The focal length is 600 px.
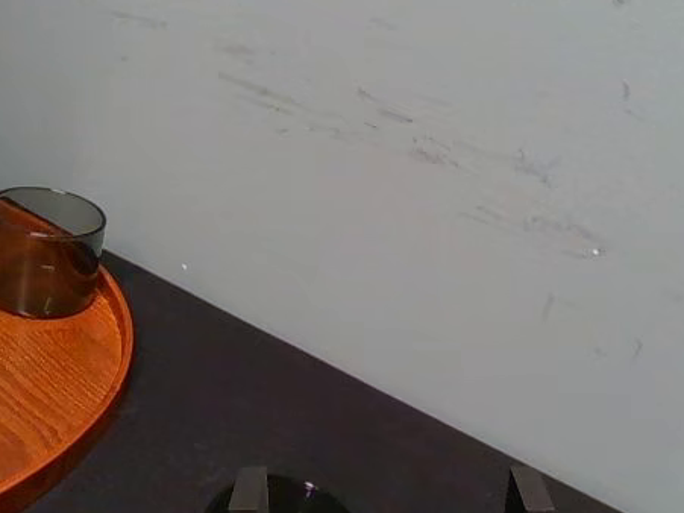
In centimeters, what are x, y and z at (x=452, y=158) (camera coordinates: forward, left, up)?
(38.1, -7.0, 6.1)

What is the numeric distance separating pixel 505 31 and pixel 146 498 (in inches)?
12.52

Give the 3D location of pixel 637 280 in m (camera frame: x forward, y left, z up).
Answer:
(0.359, -0.182, -0.014)

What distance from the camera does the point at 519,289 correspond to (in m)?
0.386

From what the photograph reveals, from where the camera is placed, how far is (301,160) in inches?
16.41

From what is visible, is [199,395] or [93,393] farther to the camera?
[199,395]

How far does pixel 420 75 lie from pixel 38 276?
0.260m

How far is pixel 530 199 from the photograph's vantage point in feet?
1.214

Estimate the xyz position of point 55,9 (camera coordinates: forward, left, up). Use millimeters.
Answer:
(454, 207, 177)

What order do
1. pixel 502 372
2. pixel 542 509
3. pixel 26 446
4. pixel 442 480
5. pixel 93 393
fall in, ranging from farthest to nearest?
pixel 502 372 > pixel 442 480 > pixel 93 393 > pixel 26 446 > pixel 542 509

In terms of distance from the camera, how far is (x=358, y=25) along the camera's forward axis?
0.381m

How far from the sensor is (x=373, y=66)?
384 mm

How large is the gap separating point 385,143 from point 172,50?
0.542 ft

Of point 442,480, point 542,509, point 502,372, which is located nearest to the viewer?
point 542,509

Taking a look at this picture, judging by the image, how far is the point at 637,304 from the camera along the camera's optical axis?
1.188 ft

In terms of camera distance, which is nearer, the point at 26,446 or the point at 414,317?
the point at 26,446

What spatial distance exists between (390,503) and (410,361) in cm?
11.8

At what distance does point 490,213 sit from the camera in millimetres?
381

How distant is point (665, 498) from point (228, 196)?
372 millimetres

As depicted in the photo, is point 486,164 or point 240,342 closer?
point 486,164

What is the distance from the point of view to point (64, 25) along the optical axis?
455 mm

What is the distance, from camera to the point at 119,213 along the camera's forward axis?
0.480 m

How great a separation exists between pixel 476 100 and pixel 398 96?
1.95 inches
